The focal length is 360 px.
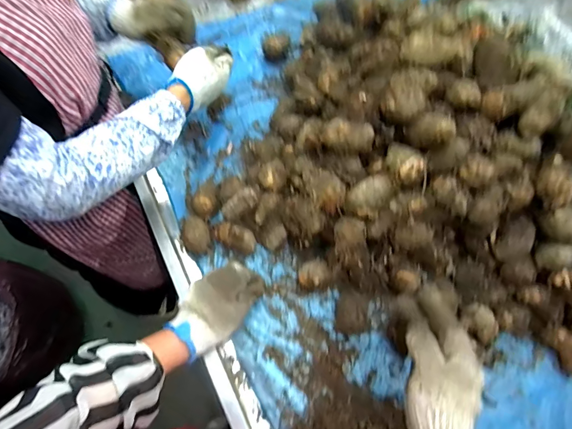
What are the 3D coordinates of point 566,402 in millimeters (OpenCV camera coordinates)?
(356, 242, 504)

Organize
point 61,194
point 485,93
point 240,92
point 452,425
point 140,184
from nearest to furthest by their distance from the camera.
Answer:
point 452,425 → point 61,194 → point 485,93 → point 140,184 → point 240,92

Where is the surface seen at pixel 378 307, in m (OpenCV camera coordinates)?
(0.131, 0.136, 0.538)

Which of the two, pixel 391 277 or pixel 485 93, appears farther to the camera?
pixel 391 277

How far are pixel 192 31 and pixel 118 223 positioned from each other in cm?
33.8

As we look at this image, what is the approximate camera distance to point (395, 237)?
1.576ft

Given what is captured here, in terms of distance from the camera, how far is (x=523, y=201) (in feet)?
1.555

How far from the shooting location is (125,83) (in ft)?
2.218

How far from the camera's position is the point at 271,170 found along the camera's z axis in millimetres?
539

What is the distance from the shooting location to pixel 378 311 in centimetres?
53.6

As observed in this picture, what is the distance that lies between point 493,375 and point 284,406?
0.280 meters

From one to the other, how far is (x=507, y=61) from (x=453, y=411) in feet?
1.318

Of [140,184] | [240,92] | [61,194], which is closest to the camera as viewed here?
[61,194]

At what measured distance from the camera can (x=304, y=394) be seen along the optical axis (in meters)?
0.482

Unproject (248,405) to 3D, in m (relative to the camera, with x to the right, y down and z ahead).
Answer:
(-0.052, 0.256, 0.475)

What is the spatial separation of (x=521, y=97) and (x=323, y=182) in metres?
0.240

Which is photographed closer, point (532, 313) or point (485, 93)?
point (485, 93)

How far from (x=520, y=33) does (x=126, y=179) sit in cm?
56.7

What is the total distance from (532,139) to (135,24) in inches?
22.15

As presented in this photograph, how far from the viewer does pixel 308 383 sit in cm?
48.8

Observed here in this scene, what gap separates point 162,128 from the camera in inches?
18.21

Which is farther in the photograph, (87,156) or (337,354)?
(337,354)

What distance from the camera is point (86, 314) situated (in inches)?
47.24
